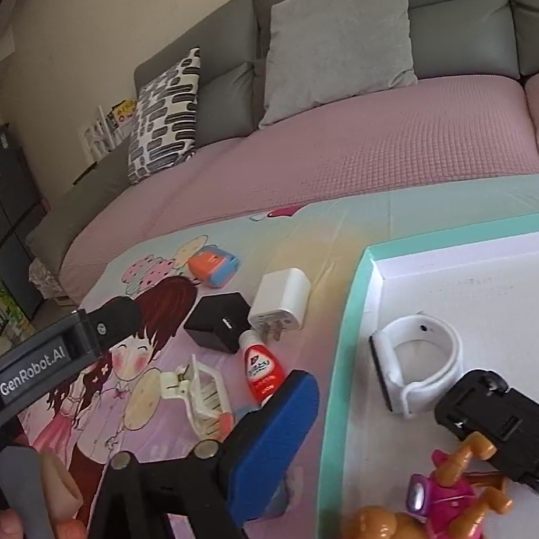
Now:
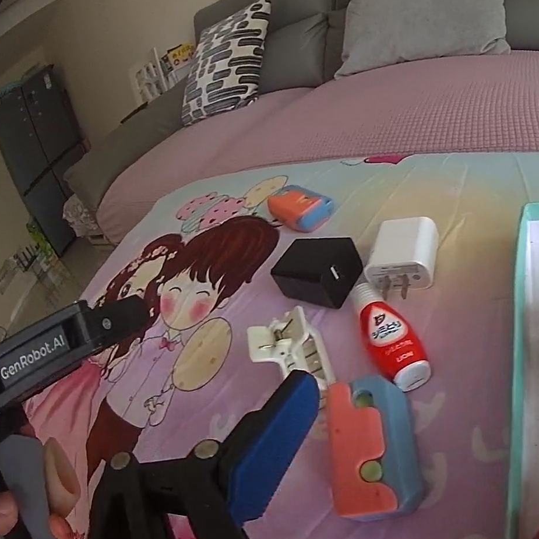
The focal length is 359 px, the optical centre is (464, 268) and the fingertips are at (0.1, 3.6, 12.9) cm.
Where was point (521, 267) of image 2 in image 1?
[354, 306]
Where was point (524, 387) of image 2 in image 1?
[349, 411]
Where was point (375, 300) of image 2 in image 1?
[255, 344]
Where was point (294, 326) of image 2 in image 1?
[190, 369]
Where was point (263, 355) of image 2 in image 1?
[170, 394]
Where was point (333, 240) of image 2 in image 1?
[225, 296]
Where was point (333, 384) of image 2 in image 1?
[224, 415]
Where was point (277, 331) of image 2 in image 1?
[180, 374]
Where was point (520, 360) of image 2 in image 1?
[341, 388]
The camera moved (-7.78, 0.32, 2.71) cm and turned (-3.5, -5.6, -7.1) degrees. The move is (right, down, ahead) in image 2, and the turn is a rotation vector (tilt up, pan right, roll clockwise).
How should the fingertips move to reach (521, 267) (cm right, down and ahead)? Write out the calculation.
In image 1: (354, 306)
Lens distortion: small
With the camera's turn undone = (354, 306) rotated by (3.5, 5.6, 7.1) degrees = (389, 272)
Disparity in x = 389 − 521 = -132 px
Pixels from centre = 389 − 464 = -75 px
Depth = (focal length × move right − pixels from centre × move ahead) / disparity = (359 × (-7.78) − (-75) × 2.71) / (-132) = (-2793.02 − (-203.25)) / (-132) = -2589.77 / (-132) = 19.6 cm
Right of the camera = (x − centre x) × depth / focal length = (521 − 464) × 19.6 / 359 = 3.1 cm
Down from the camera = (y − centre y) × depth / focal length = (267 − 268) × 19.6 / 359 = -0.1 cm
From the fingertips = (right, down, depth) − fingertips = (3.1, -0.1, 19.6) − (0.1, 3.6, 12.9) = (3.0, -3.7, 6.7) cm
Between the fingers? no
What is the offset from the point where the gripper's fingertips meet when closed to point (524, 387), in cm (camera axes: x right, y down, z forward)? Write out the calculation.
In image 1: (349, 411)
Lens distortion: too large to triangulate
Depth by eye ≈ 16.1 cm
Right of the camera ≈ 2.8 cm
Down from the camera ≈ 5.6 cm
From the fingertips = (right, down, depth) − fingertips = (2.8, 5.6, 16.1) − (0.1, 3.6, 12.9) = (2.7, 2.0, 3.2) cm
Between the fingers? no
